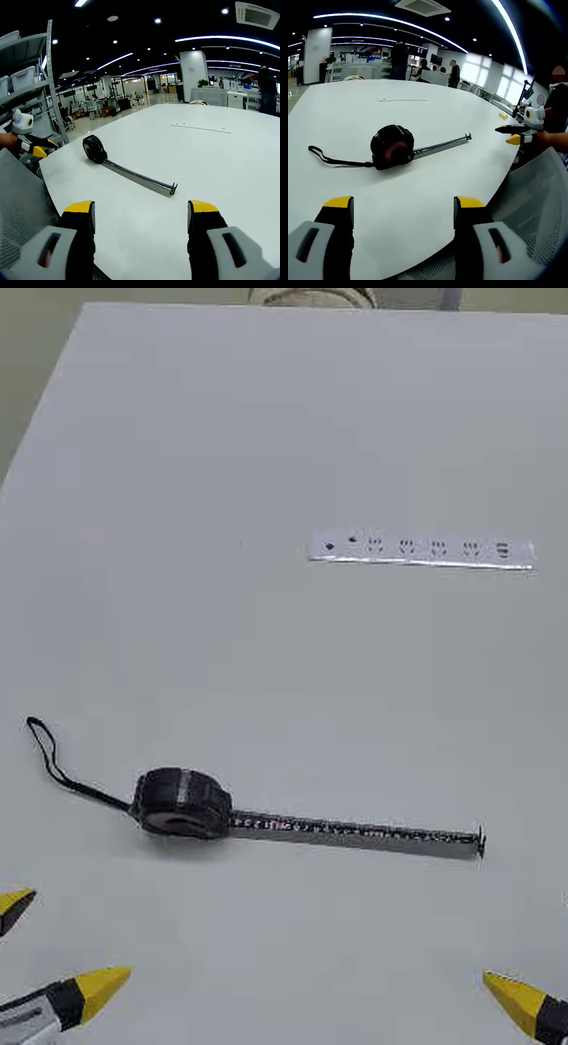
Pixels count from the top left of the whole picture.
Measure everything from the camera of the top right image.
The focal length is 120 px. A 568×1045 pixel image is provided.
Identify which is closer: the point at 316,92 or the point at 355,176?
the point at 355,176

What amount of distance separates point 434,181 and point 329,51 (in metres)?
5.472

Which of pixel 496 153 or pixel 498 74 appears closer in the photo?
pixel 496 153

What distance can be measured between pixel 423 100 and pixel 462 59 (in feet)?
22.105

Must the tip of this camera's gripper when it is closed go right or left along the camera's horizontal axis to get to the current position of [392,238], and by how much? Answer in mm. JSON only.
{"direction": "left", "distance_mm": 33}

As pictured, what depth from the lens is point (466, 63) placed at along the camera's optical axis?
5.502 metres

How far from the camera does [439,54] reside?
626.6cm

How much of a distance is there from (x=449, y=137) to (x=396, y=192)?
276mm

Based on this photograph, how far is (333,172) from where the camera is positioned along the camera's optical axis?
0.183 metres

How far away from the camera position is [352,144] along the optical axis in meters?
0.260

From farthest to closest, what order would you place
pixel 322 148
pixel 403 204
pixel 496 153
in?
1. pixel 496 153
2. pixel 322 148
3. pixel 403 204

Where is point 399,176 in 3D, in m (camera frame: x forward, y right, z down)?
(0.234, -0.057, 0.073)

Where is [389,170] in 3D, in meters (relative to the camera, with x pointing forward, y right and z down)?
(0.240, -0.078, 0.062)

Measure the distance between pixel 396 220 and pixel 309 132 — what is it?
33.7 cm

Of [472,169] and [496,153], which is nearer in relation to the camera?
[472,169]

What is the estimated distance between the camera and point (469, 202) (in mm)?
91

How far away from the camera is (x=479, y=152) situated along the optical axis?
399 millimetres

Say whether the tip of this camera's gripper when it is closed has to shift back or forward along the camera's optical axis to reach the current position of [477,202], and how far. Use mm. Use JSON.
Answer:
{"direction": "back", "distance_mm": 25}

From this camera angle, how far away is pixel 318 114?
1.036ft

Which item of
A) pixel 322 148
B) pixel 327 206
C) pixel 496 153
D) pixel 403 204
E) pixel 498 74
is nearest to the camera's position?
pixel 327 206

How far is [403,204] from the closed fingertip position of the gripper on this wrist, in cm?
9.3

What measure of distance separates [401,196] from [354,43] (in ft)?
23.833

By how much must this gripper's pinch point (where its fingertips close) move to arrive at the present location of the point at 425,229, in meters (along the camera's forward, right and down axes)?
(0.047, 0.015, 0.084)

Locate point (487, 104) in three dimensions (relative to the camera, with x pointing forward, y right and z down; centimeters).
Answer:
(147.8, 81.1, -47.6)

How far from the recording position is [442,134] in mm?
422

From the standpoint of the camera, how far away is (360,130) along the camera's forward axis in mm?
311

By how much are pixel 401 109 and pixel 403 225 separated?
438 millimetres
